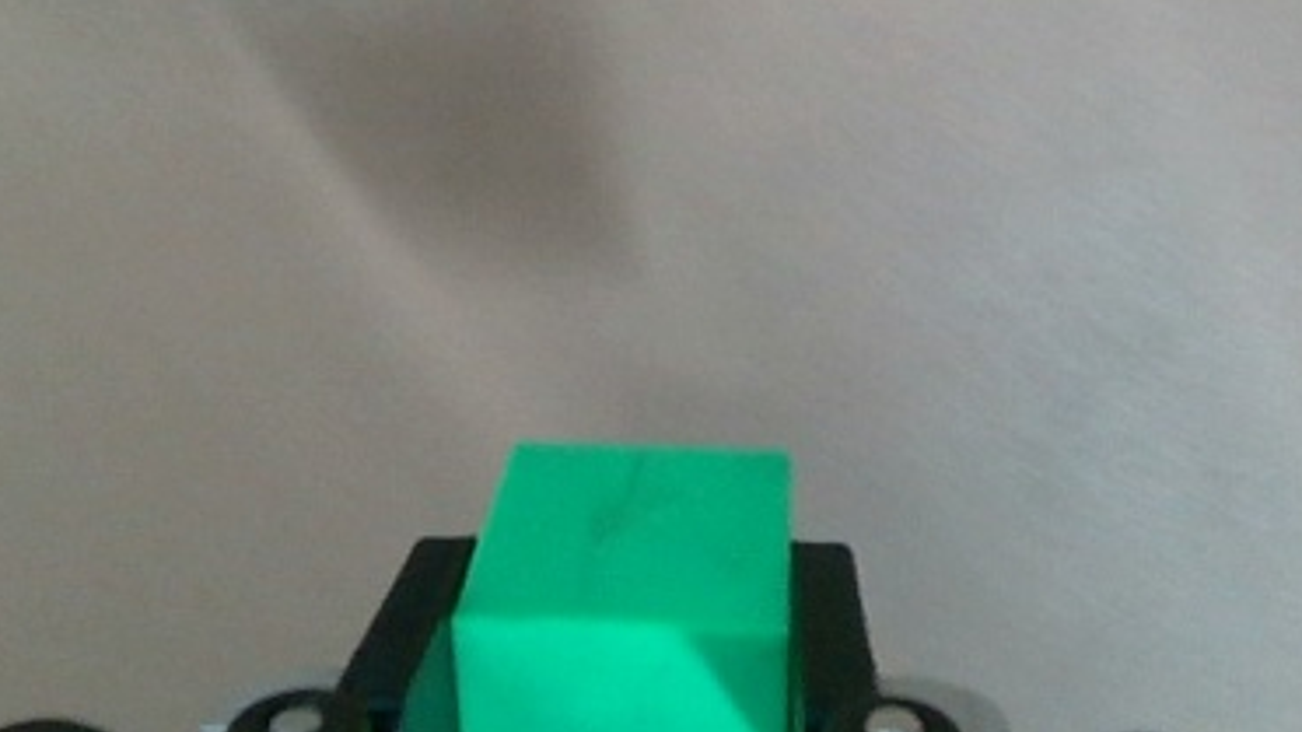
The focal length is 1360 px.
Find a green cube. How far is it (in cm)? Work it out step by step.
Position in the image: (621, 621)
Edge pixels: (456, 665), (789, 665)
Size in pixels = 789 - 456 = 333 px
Real size ~ 3.3 cm
Distance from the camera = focal length * real size / size in pixels = 1360 * 3.3 / 333 = 13.5 cm
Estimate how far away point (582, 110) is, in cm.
22.7
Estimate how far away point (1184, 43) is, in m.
0.223
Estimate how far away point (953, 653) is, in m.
0.267
